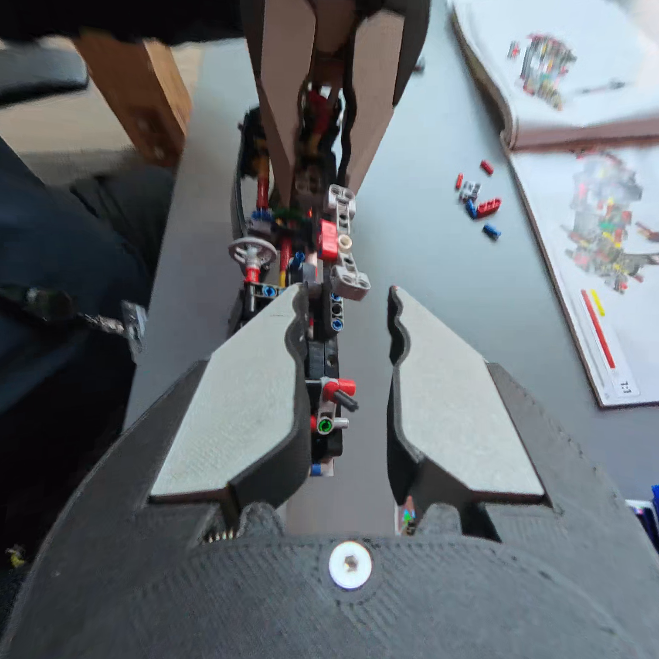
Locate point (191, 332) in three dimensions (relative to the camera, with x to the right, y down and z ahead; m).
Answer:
(-0.102, 0.002, 0.271)

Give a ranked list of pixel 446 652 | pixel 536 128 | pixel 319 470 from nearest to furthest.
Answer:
pixel 446 652, pixel 319 470, pixel 536 128

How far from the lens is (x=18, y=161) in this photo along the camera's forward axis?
1.060 feet

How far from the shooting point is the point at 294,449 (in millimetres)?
73

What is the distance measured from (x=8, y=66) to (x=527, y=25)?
0.602 meters

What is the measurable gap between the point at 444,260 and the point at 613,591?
10.33 inches

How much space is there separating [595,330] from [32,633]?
0.317m

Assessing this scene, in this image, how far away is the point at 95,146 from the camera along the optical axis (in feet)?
4.444

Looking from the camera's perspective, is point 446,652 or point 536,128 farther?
point 536,128

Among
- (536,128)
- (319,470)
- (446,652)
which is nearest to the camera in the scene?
(446,652)

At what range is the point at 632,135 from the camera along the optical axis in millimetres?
319

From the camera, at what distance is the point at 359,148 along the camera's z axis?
0.626ft

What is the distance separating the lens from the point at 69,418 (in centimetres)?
30.8

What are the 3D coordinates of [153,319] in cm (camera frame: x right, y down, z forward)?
(-13.3, -0.8, 27.7)

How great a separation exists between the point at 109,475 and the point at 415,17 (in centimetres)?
23.2

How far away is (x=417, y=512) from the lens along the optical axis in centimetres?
21.5

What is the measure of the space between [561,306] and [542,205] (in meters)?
0.097

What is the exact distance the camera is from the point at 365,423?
0.239 meters

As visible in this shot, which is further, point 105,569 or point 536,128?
point 536,128

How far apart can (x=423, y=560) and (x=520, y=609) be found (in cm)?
1.3

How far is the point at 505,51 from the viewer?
1.221 feet

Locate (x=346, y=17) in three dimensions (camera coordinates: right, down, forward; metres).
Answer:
(0.010, -0.167, 0.185)
